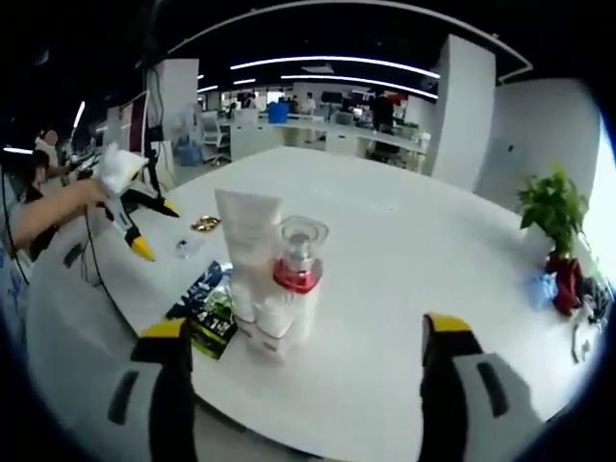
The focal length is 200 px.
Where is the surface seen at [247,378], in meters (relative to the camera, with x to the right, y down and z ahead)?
(-0.068, 0.173, 0.182)

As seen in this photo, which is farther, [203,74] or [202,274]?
[203,74]

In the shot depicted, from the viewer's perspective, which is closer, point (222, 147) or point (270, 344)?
point (270, 344)

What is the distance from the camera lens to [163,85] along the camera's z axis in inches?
100.51

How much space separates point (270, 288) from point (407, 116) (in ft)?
18.88

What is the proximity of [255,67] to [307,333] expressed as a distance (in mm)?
6483

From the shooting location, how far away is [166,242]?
0.37 meters

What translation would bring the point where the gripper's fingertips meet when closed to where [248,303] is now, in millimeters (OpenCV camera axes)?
(-60, 7, 32)

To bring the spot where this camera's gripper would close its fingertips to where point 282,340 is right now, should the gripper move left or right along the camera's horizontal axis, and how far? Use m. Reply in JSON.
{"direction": "left", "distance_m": 0.033}

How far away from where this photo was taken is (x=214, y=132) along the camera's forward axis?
9.702 feet

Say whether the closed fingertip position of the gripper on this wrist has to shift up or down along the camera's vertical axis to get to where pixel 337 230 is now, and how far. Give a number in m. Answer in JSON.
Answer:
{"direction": "up", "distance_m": 0.054}

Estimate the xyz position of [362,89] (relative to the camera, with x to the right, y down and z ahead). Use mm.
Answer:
(1499, -3747, 4274)

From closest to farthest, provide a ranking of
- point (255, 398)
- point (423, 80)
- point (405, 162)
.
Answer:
point (255, 398), point (405, 162), point (423, 80)

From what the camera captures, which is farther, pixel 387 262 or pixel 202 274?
pixel 387 262

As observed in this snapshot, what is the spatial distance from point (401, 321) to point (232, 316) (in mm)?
246

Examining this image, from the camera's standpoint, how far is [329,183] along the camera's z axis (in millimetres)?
690

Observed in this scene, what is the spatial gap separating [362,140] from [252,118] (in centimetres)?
174.3

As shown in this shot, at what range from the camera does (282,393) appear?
0.17m

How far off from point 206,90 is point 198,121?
259.5 cm

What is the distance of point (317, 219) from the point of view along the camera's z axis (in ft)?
1.57

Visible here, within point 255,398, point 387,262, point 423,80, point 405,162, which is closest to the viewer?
point 255,398

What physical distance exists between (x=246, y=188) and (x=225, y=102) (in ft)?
18.93

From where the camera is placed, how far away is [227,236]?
0.17 meters

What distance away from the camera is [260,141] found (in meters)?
2.74

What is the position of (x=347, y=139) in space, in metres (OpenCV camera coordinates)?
(0.500, -1.084, 2.207)

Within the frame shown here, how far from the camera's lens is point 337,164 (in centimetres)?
91.8

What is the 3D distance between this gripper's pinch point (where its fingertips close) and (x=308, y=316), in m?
0.07
